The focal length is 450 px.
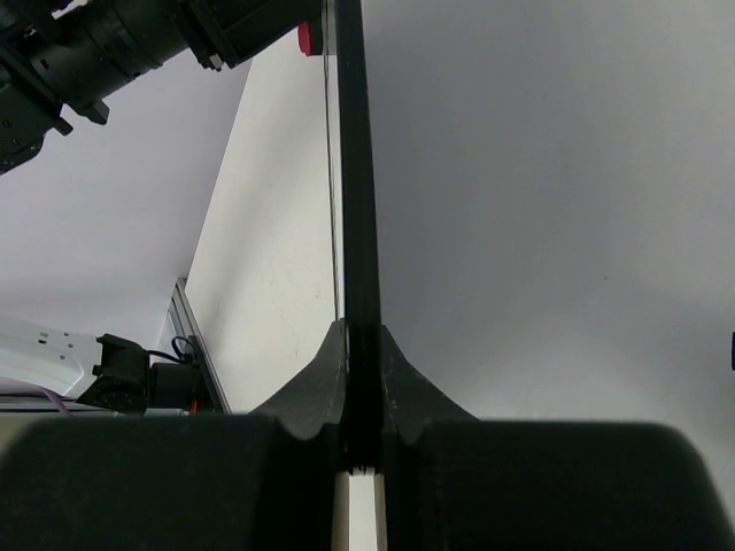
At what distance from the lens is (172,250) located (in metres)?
0.85

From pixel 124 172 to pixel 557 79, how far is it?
2.422 ft

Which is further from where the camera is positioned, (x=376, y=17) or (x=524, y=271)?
(x=376, y=17)

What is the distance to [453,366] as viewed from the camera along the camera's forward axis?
27.0 cm

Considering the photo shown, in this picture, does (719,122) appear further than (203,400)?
No

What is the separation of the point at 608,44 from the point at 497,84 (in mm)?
69

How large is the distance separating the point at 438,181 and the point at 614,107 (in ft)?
0.39

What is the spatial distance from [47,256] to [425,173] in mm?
729

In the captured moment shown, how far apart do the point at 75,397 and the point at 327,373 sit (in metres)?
0.56

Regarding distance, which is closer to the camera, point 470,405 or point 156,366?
point 470,405

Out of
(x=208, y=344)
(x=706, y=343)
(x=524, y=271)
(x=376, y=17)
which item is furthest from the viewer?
(x=208, y=344)

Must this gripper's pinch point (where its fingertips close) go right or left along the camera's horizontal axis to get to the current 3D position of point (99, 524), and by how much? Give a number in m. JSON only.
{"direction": "left", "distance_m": 0.017}

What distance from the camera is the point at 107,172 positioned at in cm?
74.9

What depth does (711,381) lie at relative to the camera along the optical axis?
16.6cm

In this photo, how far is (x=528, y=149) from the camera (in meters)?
0.25

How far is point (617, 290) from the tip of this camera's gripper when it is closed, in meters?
0.12

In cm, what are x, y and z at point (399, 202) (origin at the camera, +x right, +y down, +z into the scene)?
(2.3, -6.0, 34.3)

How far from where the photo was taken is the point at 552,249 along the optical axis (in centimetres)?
22.9

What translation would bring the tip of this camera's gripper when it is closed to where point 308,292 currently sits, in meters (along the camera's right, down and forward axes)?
(-0.057, -0.007, 0.287)

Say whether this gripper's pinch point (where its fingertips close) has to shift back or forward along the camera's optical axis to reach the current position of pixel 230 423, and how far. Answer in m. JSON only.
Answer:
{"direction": "back", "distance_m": 0.115}

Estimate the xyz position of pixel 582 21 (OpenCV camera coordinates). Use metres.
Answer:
(0.115, -0.140, 0.238)

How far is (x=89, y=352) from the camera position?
52.9cm

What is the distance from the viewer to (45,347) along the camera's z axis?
0.50 metres

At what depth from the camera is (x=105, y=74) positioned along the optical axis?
1.099 ft

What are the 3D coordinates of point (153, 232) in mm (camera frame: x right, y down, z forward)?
(-397, -91, 821)

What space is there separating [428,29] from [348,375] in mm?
335

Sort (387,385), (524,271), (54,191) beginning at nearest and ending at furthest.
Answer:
(387,385) < (524,271) < (54,191)
